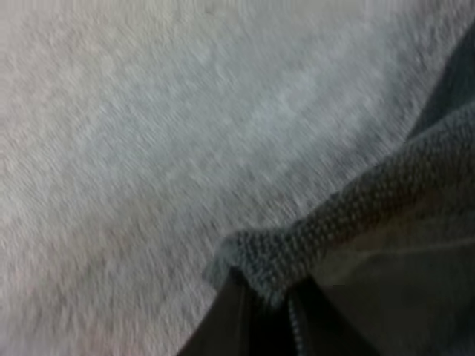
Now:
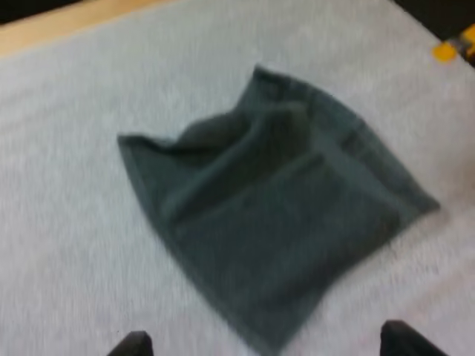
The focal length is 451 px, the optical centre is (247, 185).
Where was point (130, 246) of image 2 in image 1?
out of view
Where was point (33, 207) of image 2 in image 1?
out of view
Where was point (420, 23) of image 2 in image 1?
out of view
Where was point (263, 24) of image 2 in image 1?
out of view
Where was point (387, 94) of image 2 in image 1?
out of view
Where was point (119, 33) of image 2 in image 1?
out of view
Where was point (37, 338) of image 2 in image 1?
out of view
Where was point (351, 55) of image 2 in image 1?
out of view
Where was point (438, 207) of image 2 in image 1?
out of view
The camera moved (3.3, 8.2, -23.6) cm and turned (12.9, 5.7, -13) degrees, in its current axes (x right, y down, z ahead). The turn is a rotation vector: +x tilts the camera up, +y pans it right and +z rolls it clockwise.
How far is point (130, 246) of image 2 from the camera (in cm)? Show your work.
Match in image 1: out of view, so can't triangulate
Depth ≈ 40.4 cm
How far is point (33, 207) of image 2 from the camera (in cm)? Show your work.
Match in image 1: out of view, so can't triangulate
Depth ≈ 41.2 cm
